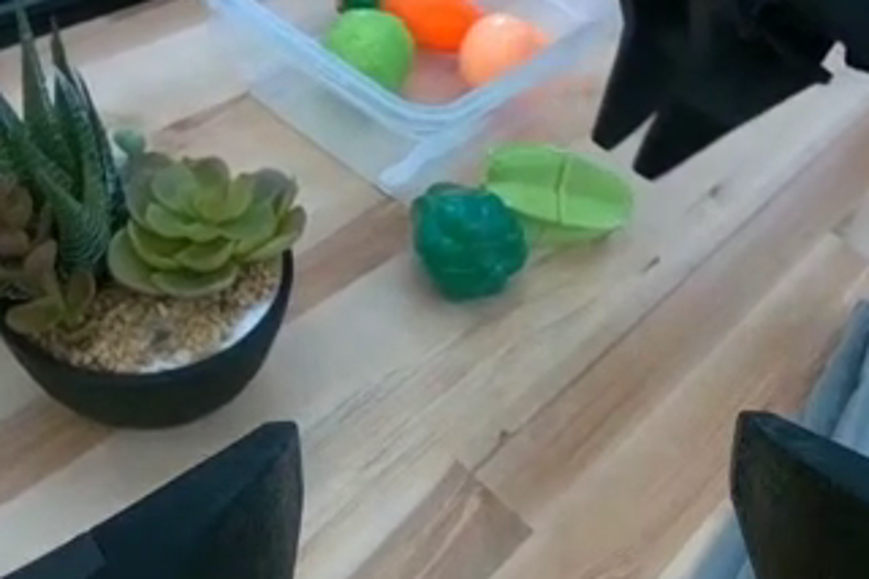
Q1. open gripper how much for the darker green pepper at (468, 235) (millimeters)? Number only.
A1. 52

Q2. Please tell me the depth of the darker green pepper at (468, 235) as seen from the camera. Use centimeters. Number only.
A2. 37.2

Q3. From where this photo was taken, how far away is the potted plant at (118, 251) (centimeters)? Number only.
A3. 28.3

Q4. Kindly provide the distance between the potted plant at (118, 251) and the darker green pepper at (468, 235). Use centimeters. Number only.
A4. 14.7

